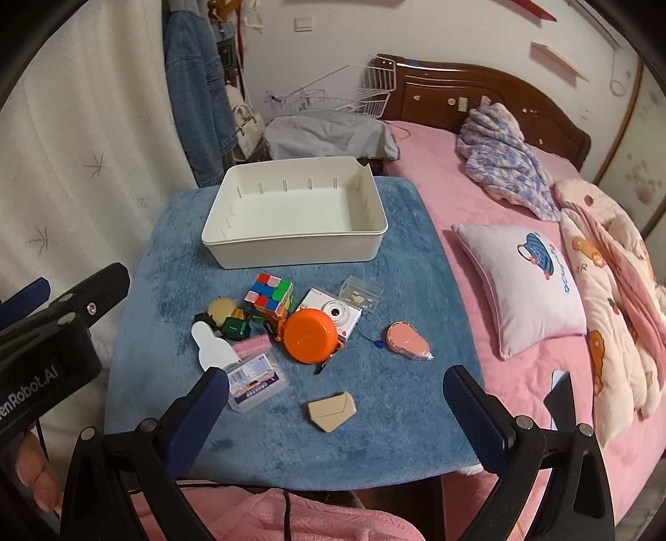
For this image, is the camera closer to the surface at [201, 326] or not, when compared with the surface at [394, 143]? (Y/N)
Y
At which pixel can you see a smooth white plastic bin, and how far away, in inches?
[291, 250], 16.5 in
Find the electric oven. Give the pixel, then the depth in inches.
I can't find the electric oven in this picture.
